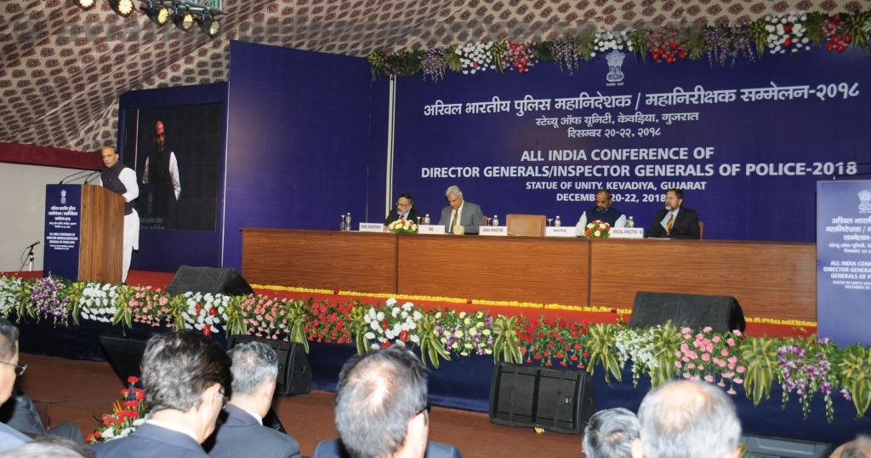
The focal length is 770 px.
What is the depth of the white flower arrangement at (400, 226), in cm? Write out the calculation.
Edges: (386, 226), (418, 227)
True size: about 32.4 cm
Size in the image = sqrt((418 - 386)^2 + (227 - 226)^2) = 32 px
Distance from the camera = focal length * true size / size in the image = 770 * 32.4 / 32 = 779.6 cm
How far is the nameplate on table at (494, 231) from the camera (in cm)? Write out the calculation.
Edges: (479, 230), (507, 231)
True size: about 28.5 cm
Size in the image = sqrt((507 - 479)^2 + (231 - 230)^2) = 28 px
Distance from the camera = focal length * true size / size in the image = 770 * 28.5 / 28 = 783.8 cm
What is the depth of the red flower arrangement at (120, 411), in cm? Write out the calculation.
Edges: (140, 380), (90, 443)
True size: about 32.6 cm
Size in the image = sqrt((140 - 90)^2 + (443 - 380)^2) = 80 px
Distance from the camera = focal length * true size / size in the image = 770 * 32.6 / 80 = 313.8 cm
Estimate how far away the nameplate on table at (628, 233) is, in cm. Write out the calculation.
Edges: (609, 233), (643, 233)
True size: about 31.1 cm
Size in the image = 643 - 609 = 34 px
Distance from the camera = focal length * true size / size in the image = 770 * 31.1 / 34 = 704.3 cm
